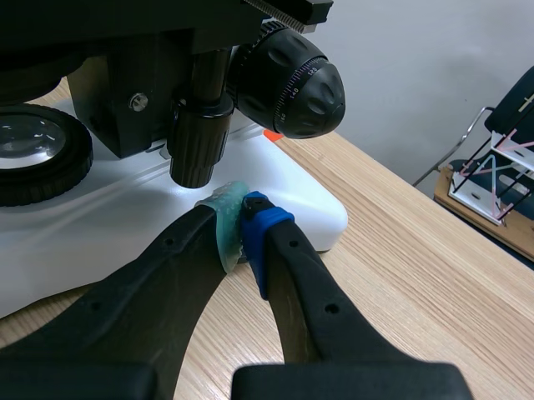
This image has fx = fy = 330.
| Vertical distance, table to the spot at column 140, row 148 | 7.5 cm. |
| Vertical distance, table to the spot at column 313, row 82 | 13.8 cm. |
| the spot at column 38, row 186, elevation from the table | 8.2 cm. |
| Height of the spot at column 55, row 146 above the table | 8.7 cm. |
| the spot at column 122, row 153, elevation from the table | 7.7 cm. |
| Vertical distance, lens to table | 20.9 cm. |
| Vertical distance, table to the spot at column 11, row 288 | 3.6 cm. |
